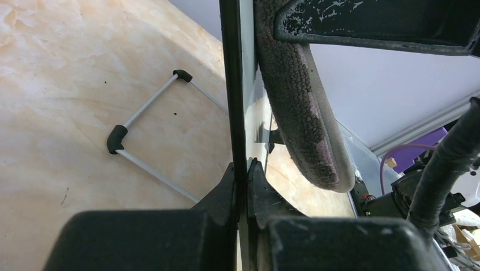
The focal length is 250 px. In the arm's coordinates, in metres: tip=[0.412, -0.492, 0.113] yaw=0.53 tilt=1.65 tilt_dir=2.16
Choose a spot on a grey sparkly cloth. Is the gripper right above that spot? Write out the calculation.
Grey sparkly cloth: at (309, 130)
Going straight down, the gripper lands at: (244, 167)
Error right in the picture ≈ 0.003 m
Error up in the picture ≈ -0.004 m
Picture right, in the arm's axes = (cos(yaw), sin(yaw)) = (cos(0.53), sin(0.53)) = (0.863, 0.506)
Picture up, in the arm's axes = (-sin(yaw), cos(yaw)) = (-0.506, 0.863)
Move = error right · picture right + error up · picture up = 0.003 · (0.863, 0.506) + (-0.004) · (-0.506, 0.863) = (0.005, -0.002) m
Target = tip + move = (0.412, -0.492) + (0.005, -0.002) = (0.417, -0.494) m
Distance to move = √(0.005² + (-0.002)²) = 0.005 m
Lined up (within 0.02 m)? 0.005 < 0.02, so yes
